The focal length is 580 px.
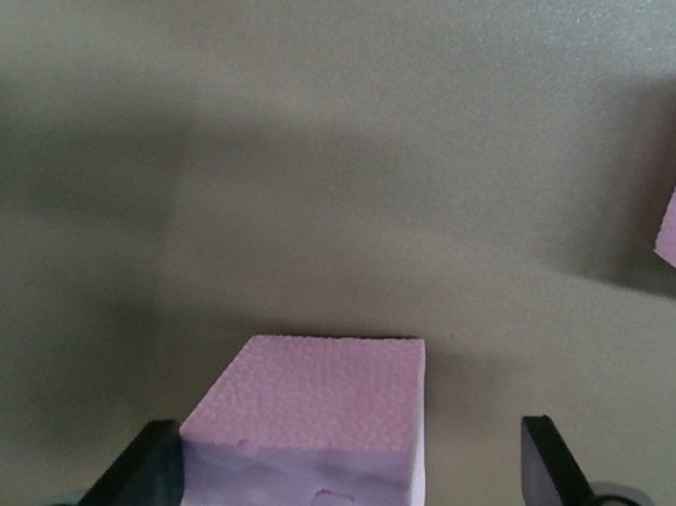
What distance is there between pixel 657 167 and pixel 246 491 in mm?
146

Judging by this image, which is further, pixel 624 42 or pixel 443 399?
pixel 443 399

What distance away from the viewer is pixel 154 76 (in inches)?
6.95

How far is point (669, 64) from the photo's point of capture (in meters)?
0.15

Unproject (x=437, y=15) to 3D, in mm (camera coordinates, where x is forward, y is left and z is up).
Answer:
(160, -29, 68)

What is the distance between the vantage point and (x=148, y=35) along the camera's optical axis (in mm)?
173

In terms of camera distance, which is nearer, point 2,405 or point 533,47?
point 533,47

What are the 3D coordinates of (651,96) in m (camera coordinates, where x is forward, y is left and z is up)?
(0.158, -0.092, 0.046)

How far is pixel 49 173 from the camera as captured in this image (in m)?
0.19

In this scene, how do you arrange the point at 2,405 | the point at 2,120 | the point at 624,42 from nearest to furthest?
the point at 624,42 → the point at 2,120 → the point at 2,405

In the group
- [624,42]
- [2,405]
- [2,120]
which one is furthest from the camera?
[2,405]

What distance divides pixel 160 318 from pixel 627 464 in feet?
0.55

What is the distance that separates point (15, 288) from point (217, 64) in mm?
104

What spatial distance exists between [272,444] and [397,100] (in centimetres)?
10.0

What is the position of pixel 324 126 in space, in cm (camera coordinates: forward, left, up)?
(17.4, 0.4, 3.9)

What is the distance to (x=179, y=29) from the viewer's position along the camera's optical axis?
17.1 cm

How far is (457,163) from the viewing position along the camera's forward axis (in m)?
0.17

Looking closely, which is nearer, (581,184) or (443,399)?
(581,184)

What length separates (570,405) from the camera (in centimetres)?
19.1

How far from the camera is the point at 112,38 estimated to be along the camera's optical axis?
0.17m

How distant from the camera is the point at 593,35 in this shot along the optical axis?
15.6 centimetres

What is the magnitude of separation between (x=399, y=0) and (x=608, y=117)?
7.0 cm

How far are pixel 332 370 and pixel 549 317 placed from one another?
0.07m
